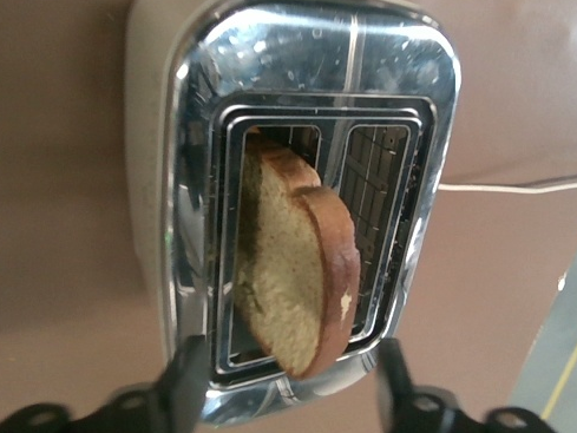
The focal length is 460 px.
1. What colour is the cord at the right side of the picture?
The cord is white.
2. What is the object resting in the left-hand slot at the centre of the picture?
A slice of bread.
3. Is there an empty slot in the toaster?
Yes, the right-hand slot.
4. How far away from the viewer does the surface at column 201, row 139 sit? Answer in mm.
~192 millimeters
